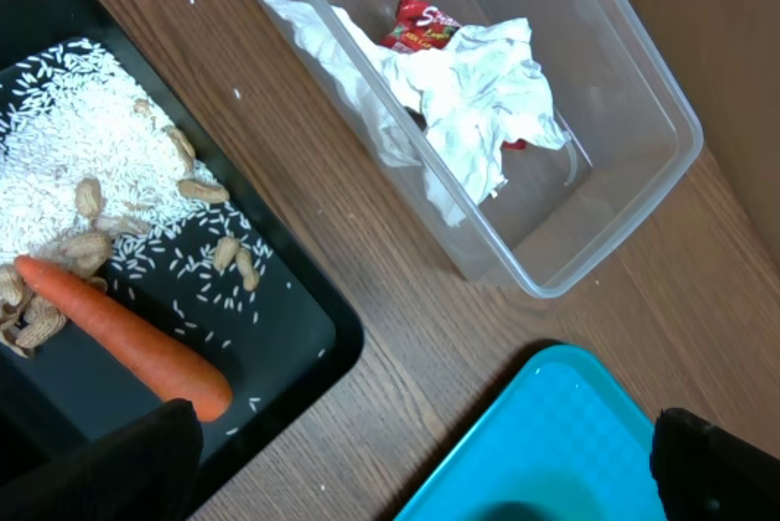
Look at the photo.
**I want to know the distance between the gripper fingertips and the carrot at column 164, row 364. Round it.**
22 cm

**I want to know the distance between the gripper fingertips and the black tray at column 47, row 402. Round it.**
28 cm

